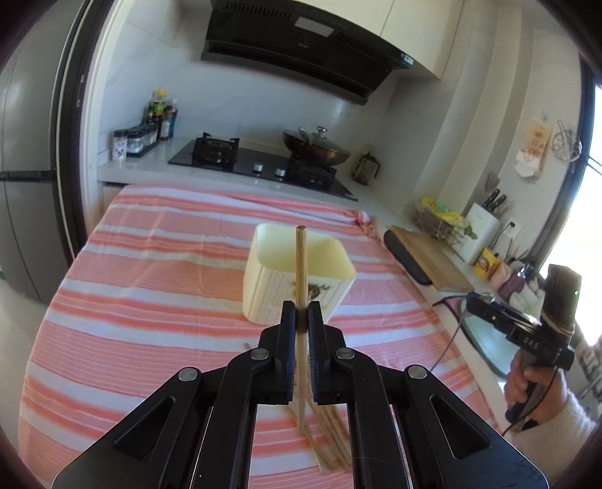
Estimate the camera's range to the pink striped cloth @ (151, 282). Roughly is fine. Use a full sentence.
The estimated depth of the pink striped cloth @ (151, 282) from the camera is 0.35 meters.
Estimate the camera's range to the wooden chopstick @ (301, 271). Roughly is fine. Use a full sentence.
The estimated depth of the wooden chopstick @ (301, 271) from the camera is 0.14 meters.
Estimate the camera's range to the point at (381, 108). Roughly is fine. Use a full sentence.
The estimated depth of the point at (381, 108) from the camera is 1.13 meters.
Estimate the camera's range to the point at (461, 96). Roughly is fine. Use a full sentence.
The estimated depth of the point at (461, 96) from the camera is 0.68 meters.
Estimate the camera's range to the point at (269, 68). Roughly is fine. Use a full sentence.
The estimated depth of the point at (269, 68) from the camera is 0.84 meters.
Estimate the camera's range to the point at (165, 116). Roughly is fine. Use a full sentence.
The estimated depth of the point at (165, 116) from the camera is 0.83 meters.
